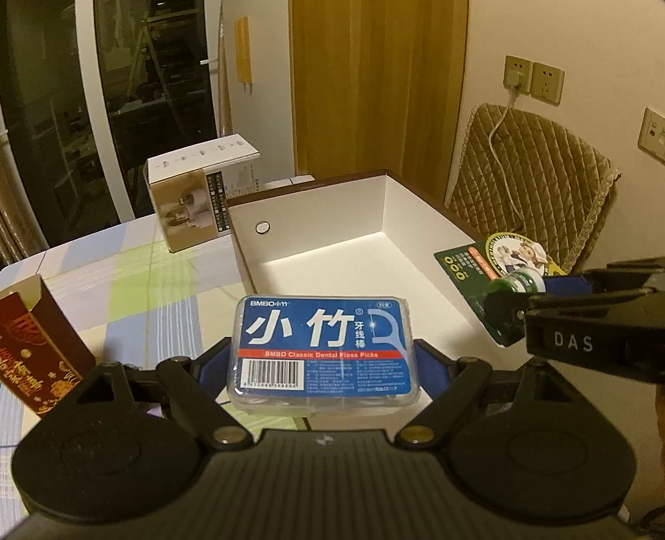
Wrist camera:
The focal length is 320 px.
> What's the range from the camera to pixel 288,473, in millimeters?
50
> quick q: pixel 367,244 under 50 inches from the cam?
Yes
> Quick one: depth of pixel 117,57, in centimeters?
107.0
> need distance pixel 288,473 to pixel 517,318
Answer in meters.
0.167
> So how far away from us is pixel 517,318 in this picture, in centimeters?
16.7
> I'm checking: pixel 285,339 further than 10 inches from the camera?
No
